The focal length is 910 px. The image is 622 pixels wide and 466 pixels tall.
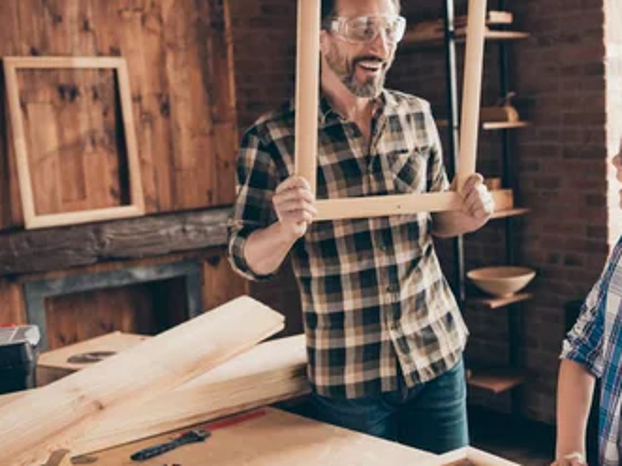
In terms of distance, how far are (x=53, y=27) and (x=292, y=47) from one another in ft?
4.78

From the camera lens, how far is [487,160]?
463cm

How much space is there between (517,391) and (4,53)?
2.83 metres

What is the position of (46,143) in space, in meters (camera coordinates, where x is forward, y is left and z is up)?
(4.01, 1.12, 0.38)

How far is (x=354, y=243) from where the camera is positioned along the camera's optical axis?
2038mm

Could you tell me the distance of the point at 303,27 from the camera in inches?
68.6

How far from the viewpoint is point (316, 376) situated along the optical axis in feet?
6.72

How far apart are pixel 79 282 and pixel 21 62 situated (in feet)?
3.14

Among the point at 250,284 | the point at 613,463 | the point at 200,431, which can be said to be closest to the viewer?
the point at 613,463

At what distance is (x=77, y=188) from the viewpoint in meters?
4.10

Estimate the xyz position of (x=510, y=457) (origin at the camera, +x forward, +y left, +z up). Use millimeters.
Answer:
(4039, -905, -1024)

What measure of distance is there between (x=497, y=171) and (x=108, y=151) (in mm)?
1886

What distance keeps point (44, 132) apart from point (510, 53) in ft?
7.15

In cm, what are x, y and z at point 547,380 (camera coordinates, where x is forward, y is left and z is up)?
(434, -116, -72)

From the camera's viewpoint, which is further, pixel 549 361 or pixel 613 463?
pixel 549 361

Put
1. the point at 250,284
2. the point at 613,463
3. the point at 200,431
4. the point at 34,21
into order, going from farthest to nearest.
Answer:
the point at 250,284, the point at 34,21, the point at 200,431, the point at 613,463

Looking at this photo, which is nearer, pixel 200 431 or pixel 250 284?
pixel 200 431

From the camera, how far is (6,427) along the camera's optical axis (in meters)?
1.61

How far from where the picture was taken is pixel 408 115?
2165 millimetres

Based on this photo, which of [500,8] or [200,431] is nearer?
[200,431]

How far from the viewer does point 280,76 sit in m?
5.05

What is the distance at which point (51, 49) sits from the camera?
4.02 meters

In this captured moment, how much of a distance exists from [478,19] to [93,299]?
2.77 meters
